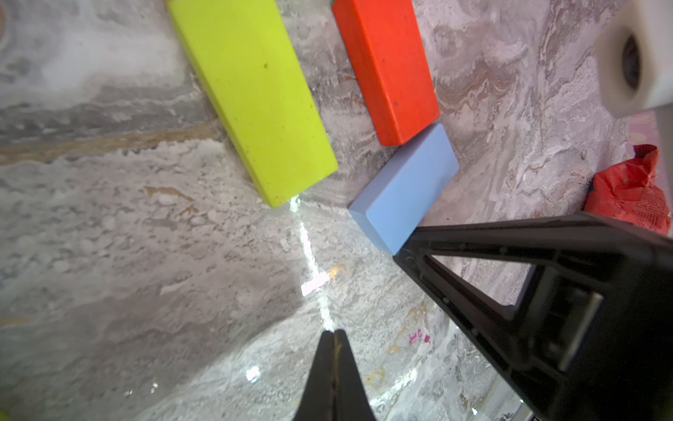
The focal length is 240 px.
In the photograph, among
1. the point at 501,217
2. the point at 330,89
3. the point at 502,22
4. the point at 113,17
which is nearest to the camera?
the point at 113,17

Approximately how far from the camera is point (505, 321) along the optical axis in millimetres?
109

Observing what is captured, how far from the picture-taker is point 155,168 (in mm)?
76

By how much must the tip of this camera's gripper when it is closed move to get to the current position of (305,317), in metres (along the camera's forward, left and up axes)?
(0.016, 0.013, 0.002)

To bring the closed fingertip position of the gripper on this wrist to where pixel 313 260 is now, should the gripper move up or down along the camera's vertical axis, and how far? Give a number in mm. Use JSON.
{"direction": "up", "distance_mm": 27}

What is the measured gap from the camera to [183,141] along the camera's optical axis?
7.9 cm

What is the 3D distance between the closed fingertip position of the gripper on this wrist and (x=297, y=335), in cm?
2.3

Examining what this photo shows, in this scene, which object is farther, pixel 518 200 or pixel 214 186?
pixel 518 200

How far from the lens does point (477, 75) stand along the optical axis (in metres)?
0.15

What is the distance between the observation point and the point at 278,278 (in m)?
0.10

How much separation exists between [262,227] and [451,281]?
0.09 metres

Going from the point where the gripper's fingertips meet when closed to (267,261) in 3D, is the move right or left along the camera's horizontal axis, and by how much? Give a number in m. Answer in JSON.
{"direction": "left", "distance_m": 0.027}

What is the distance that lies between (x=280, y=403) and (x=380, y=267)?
0.256 ft

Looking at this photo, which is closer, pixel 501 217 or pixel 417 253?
pixel 417 253

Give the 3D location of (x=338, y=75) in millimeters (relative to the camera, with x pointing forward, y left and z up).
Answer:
(103, -2, 54)

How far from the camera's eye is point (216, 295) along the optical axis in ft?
0.30

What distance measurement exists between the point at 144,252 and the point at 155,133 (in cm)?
3.7

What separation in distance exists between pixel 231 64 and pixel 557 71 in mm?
263

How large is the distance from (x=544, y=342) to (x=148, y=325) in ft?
0.46

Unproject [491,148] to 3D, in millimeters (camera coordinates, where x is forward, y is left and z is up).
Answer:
(166, -112, 39)

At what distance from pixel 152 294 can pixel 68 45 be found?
72 mm

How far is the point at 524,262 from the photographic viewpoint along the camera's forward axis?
8.7 cm

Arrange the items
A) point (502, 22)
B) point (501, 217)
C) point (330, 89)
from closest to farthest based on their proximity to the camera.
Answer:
point (330, 89) → point (502, 22) → point (501, 217)

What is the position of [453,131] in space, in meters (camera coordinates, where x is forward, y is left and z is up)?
(0.144, -0.073, 0.044)

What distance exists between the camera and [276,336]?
10.5 centimetres

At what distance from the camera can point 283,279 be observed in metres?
0.10

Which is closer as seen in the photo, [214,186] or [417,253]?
[214,186]
